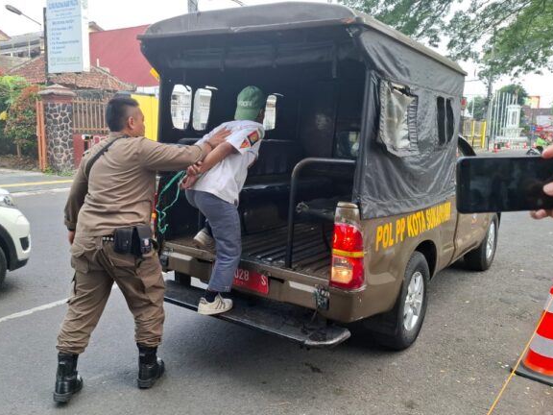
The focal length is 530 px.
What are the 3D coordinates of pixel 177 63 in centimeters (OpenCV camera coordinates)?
(-87, -126, 458)

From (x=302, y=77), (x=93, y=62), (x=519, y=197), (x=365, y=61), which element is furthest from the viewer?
(x=93, y=62)

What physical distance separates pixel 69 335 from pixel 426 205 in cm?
298

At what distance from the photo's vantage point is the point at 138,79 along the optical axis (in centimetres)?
2981

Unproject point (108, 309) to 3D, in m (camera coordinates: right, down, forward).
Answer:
(-1.58, 0.96, 4.87)

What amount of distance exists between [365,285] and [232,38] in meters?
2.13

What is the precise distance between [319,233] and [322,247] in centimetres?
57

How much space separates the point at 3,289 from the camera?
529 centimetres

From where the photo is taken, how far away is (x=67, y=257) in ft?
21.5

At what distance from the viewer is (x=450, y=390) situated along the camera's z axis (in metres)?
3.69

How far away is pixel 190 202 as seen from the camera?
397cm

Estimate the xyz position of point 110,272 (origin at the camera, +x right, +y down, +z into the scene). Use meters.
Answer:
(-1.05, 0.41, 3.30)

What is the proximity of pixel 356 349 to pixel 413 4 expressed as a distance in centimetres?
1435

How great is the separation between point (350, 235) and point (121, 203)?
1.47 meters

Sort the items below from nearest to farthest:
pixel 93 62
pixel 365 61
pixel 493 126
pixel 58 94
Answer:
pixel 365 61, pixel 58 94, pixel 93 62, pixel 493 126

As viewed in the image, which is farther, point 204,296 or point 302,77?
point 302,77

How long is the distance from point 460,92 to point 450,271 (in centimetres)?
248

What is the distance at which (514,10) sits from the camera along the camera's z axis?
16752mm

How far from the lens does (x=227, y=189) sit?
3.75m

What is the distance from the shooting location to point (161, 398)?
335 centimetres

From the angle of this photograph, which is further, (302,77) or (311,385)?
(302,77)

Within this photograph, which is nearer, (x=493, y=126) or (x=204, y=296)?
(x=204, y=296)

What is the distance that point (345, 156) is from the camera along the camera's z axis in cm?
604
